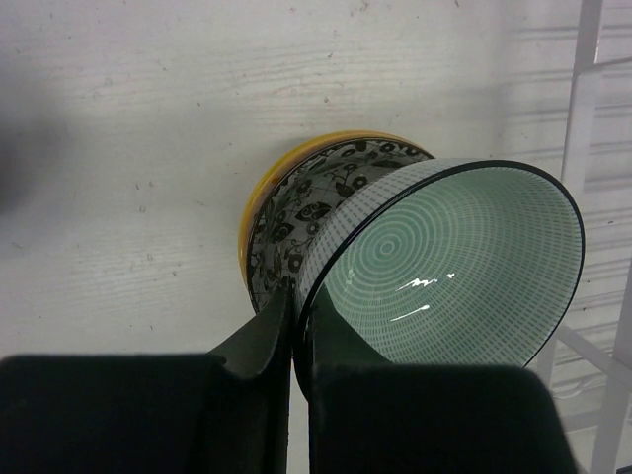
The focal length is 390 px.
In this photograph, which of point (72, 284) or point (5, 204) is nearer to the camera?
point (5, 204)

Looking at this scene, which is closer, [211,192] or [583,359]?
[211,192]

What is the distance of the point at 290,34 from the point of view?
0.729ft

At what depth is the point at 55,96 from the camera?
0.678 ft

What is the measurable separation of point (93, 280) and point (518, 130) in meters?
0.303

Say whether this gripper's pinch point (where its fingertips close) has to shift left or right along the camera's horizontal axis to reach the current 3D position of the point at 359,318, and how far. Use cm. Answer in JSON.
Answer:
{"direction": "right", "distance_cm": 2.5}

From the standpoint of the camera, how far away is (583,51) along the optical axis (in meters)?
0.206

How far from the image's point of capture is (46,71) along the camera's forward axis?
7.97 inches

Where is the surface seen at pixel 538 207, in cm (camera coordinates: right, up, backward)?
(7.9, 1.2, -14.0)

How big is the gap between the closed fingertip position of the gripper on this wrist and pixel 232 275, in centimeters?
12.1

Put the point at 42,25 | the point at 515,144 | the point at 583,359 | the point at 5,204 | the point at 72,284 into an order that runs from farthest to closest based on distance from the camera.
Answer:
the point at 583,359, the point at 515,144, the point at 72,284, the point at 5,204, the point at 42,25

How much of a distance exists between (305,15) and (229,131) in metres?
0.080

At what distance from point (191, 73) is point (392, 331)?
0.584 ft

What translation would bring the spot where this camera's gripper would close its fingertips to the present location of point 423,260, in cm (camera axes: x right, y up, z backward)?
(5.4, 1.5, -2.6)

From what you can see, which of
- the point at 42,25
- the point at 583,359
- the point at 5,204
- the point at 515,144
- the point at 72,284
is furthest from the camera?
the point at 583,359

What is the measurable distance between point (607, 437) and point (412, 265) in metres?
0.180

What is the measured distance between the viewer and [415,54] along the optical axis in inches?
9.47

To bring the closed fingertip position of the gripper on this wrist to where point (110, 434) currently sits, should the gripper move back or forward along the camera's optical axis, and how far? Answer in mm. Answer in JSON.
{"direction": "back", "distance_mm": 113}

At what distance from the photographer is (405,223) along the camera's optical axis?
0.530 ft

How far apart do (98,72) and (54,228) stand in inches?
3.70

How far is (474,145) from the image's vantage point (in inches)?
10.52

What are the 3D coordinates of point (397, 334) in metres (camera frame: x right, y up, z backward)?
(0.034, -0.043, -0.176)

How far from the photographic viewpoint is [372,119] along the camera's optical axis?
0.810 ft

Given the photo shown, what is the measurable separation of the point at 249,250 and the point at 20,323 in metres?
0.171

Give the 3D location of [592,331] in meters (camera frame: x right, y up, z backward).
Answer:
(0.248, -0.083, -0.349)

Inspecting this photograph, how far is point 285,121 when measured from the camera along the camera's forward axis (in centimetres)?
23.6

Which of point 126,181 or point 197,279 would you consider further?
point 197,279
